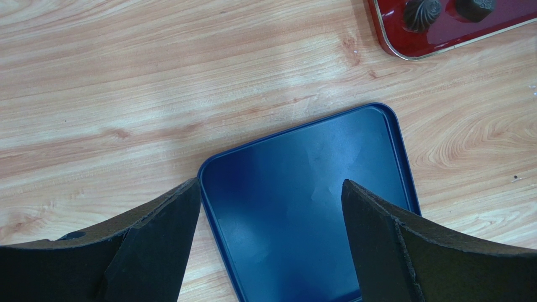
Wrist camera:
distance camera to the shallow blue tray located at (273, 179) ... 9.6 inches
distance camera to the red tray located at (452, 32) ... 10.0 inches
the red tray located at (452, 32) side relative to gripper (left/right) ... right
